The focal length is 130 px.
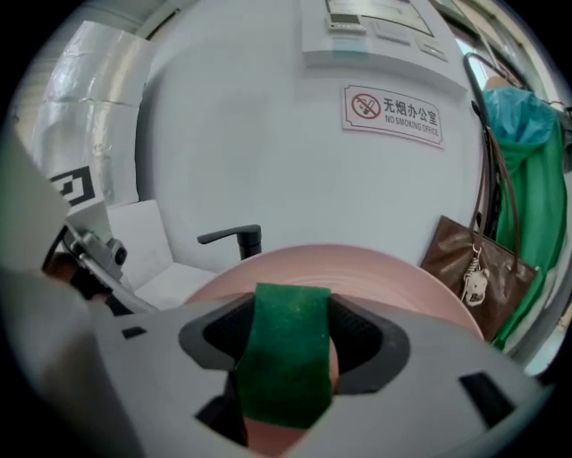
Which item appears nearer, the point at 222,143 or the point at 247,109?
the point at 247,109

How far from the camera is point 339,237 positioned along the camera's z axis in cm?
29.5

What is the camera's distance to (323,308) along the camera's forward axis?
8.6 cm

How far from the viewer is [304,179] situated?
0.910 feet

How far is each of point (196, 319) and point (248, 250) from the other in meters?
0.17

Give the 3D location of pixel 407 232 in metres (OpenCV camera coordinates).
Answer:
(0.274, 0.007, 0.255)

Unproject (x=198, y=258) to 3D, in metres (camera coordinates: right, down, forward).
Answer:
(-0.306, 0.098, 0.400)

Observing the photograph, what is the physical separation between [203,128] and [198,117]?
0.151 feet

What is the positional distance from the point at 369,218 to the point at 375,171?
10.2 cm

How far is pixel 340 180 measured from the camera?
263 mm

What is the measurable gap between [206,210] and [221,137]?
20.2 cm

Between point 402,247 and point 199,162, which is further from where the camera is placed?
point 199,162

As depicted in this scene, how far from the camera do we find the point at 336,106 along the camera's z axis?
220 millimetres

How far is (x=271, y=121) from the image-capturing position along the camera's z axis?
0.25m

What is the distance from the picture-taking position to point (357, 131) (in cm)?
22.7

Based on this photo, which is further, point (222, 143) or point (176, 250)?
point (176, 250)

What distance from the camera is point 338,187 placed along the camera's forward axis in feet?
0.88

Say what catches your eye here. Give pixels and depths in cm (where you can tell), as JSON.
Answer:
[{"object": "plate", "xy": [384, 273]}, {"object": "scrubber", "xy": [288, 345], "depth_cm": 7.8}]
